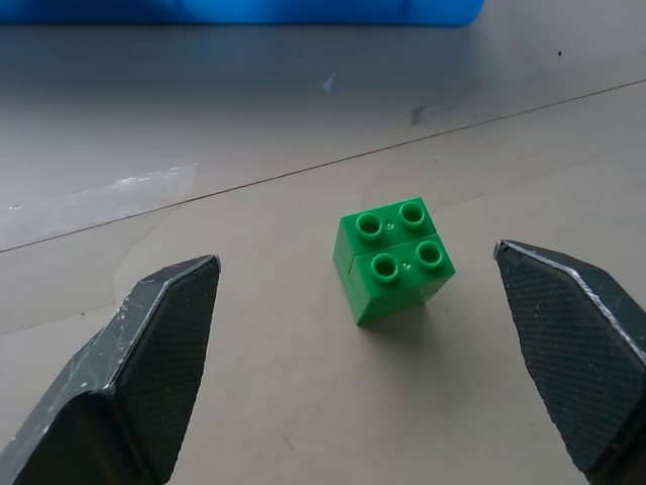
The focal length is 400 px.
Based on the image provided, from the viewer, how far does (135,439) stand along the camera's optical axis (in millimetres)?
61

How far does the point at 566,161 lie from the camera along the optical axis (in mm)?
209

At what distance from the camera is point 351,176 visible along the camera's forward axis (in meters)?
0.194

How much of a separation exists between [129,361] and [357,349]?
108mm

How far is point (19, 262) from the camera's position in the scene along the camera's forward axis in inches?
6.47

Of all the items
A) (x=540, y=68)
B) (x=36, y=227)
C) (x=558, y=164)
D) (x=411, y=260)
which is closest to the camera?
(x=411, y=260)

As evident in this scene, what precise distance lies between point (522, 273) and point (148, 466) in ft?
0.273

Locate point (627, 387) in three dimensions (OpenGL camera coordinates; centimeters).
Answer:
(4.6, -2.2, -6.0)

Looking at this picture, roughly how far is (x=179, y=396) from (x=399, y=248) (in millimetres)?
89

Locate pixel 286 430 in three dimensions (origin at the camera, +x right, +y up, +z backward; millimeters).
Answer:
(-14, -67, -142)

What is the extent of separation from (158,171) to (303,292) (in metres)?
0.092

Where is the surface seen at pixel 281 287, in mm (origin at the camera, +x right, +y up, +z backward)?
(-18, -18, -166)

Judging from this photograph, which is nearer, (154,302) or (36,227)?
(154,302)

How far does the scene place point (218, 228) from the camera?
17.6 cm

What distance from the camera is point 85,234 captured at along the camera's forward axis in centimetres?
17.2

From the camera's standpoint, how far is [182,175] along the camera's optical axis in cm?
18.8

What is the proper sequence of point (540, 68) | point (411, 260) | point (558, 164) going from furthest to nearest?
1. point (540, 68)
2. point (558, 164)
3. point (411, 260)

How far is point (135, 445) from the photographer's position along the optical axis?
61mm

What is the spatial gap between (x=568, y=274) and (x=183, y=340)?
0.241 ft

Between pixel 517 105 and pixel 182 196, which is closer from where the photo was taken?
pixel 182 196

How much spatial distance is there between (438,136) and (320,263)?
3.86 inches

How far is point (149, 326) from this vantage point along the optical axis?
65 millimetres

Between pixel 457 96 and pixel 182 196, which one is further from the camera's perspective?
pixel 457 96
